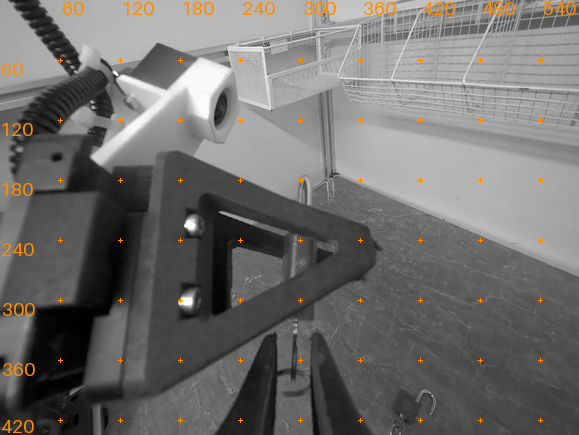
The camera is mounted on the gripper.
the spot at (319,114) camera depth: 75 cm
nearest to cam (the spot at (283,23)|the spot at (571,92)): the spot at (571,92)
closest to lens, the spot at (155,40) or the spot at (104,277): the spot at (104,277)
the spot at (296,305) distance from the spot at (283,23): 68 cm
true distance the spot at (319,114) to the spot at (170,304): 77 cm
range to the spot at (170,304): 7 cm
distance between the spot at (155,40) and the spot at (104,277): 54 cm
